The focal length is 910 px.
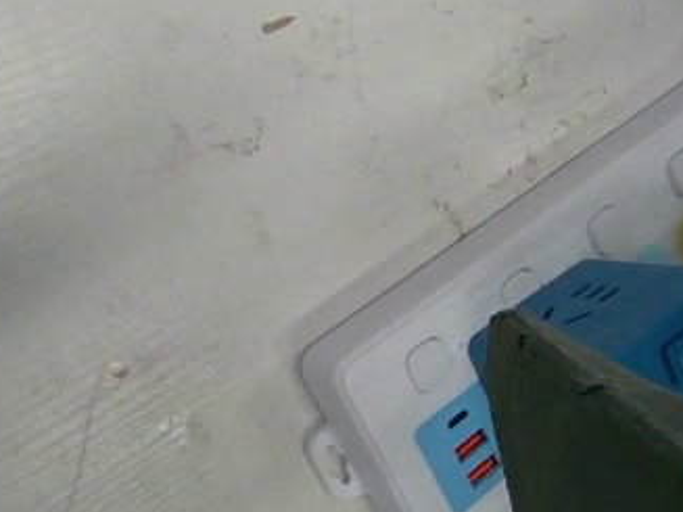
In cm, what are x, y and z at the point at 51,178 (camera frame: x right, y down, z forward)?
(-8.8, -2.3, 26.6)

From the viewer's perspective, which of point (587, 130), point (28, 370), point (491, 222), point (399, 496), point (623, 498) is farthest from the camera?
point (587, 130)

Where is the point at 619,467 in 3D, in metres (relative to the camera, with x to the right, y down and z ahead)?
(0.029, 0.022, 0.100)

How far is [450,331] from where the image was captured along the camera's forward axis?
29.7cm

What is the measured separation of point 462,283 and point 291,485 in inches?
3.49

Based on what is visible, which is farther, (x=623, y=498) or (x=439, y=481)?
(x=439, y=481)

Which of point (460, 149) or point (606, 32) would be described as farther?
point (606, 32)

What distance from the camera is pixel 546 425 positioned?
0.403 ft

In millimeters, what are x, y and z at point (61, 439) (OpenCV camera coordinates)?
(-86, 56, 271)

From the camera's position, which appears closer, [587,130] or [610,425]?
[610,425]

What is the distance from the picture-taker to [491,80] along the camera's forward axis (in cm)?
33.7

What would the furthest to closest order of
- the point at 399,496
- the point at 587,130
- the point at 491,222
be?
the point at 587,130
the point at 491,222
the point at 399,496

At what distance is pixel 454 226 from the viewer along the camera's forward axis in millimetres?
333

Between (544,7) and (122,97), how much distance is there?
0.549 feet

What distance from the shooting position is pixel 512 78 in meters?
0.342

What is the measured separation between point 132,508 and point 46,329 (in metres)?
0.064

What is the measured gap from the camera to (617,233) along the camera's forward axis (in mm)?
327

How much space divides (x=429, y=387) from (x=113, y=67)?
0.141 m

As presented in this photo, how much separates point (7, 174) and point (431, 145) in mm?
148

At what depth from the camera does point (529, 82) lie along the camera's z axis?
0.345 metres

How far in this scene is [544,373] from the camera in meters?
0.124

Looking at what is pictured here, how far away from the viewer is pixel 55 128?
266 millimetres

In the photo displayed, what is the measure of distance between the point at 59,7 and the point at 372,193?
12.1 cm
